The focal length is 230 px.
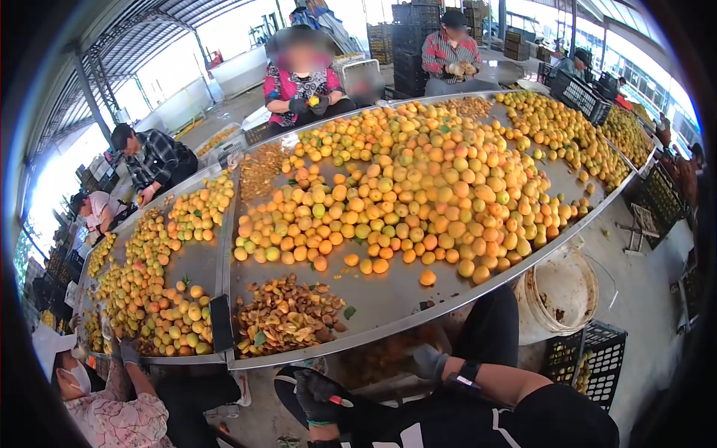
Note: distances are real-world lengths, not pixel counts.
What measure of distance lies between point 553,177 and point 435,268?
2.814 feet

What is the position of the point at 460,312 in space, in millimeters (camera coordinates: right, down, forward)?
(412, 372, 859)

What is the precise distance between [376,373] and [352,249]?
39.0cm

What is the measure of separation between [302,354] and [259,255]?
0.34 meters

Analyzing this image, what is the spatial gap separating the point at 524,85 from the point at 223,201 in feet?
9.86

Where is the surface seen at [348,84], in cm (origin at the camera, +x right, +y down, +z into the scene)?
(-11.9, -116.4, 165.7)

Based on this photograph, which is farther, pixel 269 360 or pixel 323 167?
pixel 323 167

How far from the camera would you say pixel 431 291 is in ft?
1.81

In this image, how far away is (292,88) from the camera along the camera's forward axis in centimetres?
106.9

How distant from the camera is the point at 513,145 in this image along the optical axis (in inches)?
34.35

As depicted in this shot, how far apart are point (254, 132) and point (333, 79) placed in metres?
0.87

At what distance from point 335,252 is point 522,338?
30.23 inches

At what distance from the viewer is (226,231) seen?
2.301ft

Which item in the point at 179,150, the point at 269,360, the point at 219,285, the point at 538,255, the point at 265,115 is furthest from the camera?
the point at 265,115

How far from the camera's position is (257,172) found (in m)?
0.89

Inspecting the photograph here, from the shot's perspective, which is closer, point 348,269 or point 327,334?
point 327,334

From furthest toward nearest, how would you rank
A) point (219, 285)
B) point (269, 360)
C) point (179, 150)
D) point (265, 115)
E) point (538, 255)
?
1. point (265, 115)
2. point (179, 150)
3. point (219, 285)
4. point (538, 255)
5. point (269, 360)

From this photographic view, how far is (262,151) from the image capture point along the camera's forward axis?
0.99m

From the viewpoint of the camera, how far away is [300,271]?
2.168 ft

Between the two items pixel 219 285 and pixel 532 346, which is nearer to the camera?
pixel 219 285

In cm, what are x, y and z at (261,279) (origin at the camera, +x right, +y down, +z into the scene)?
(-31.3, 17.2, 65.0)

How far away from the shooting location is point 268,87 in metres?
1.01

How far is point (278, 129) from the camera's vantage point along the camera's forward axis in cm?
119.6
